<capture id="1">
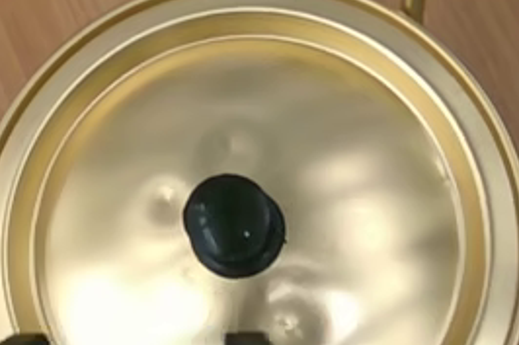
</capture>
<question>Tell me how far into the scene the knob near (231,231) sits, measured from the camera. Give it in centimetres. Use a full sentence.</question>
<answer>The scene depth at the knob near (231,231) is 20.2 cm.</answer>
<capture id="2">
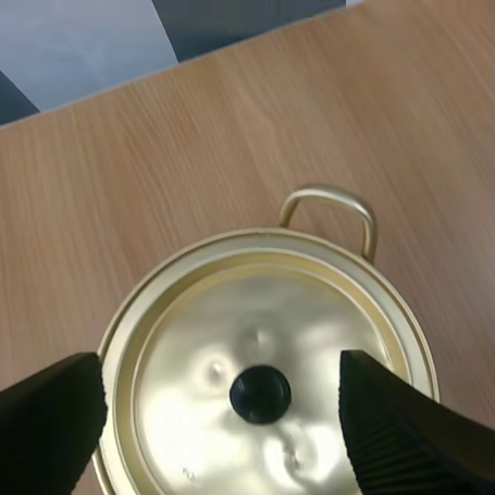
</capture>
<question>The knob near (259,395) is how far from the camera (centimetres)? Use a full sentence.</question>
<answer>From where the picture was taken, the knob near (259,395) is about 18.2 cm away.</answer>
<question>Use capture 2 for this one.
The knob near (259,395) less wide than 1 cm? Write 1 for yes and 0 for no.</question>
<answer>0</answer>
